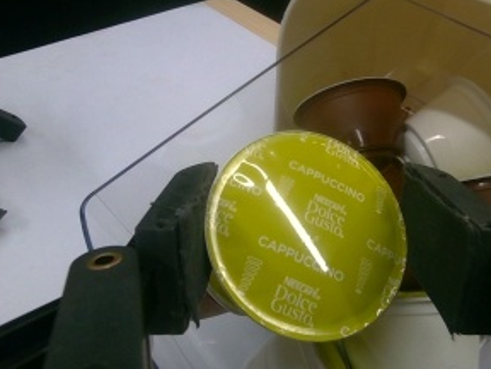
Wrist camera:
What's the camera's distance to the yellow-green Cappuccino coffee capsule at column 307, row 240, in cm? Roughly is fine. 9 cm.
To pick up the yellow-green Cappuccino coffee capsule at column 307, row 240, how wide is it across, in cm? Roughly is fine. 5 cm.
